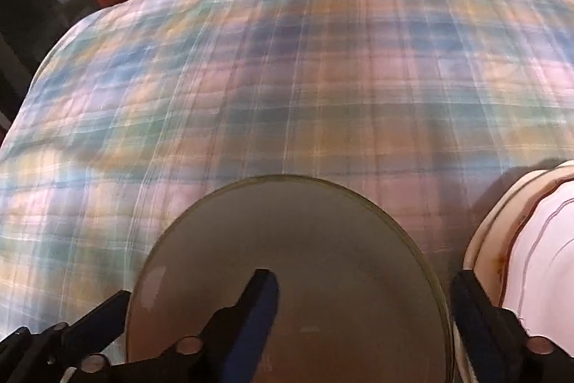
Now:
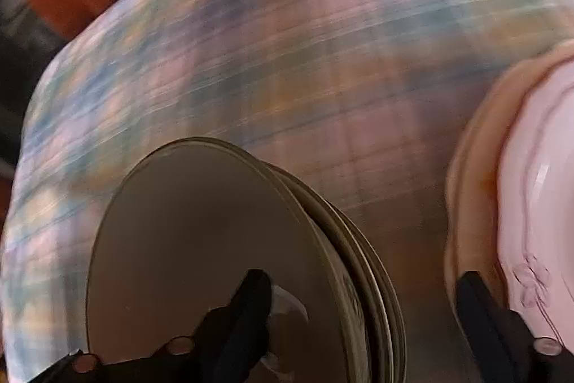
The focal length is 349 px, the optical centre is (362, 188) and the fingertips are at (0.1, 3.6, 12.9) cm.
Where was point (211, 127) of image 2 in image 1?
[250, 149]
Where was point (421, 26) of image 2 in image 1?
[454, 115]
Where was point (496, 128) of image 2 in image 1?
[510, 221]
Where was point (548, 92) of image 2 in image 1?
[554, 201]
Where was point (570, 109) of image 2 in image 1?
[566, 216]
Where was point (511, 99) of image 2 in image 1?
[526, 202]
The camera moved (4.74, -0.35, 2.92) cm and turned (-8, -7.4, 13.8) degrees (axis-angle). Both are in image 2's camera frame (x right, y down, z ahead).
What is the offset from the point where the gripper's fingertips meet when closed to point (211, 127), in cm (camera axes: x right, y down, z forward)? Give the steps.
Match in image 1: (250, 149)
Lens distortion: too large to triangulate
Depth by eye ~ 23.4 cm
Right of the camera ~ -11.0 cm
Down from the camera ~ -4.4 cm
From the fingertips = (right, down, depth) - fingertips = (-11.0, -4.4, 23.4) - (0.1, 3.6, 12.9) = (-11.1, -8.0, 10.5) cm
Is that point where the fingertips would close? no
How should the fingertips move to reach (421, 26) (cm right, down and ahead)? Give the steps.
Match in image 1: (454, 115)
Lens distortion: large, but it mostly cancels out here
With the camera's turn undone = (454, 115) rotated by (8, 7.4, -13.8) degrees = (481, 31)
Shift in x = 481 - 421 = 60 px
Pixels from centre = 481 - 362 = 119 px
Depth = (focal length * move right - pixels from centre * move ahead) / shift = (349 * 4.74 - 119 * 2.92) / 60 = (1654.26 - 347.48) / 60 = 1306.78 / 60 = 21.8 cm
Right of the camera ~ 4.0 cm
Down from the camera ~ -11.1 cm
From the fingertips = (right, down, depth) - fingertips = (4.0, -11.1, 21.8) - (0.1, 3.6, 12.9) = (3.9, -14.7, 8.9) cm
Is that point where the fingertips would close? no
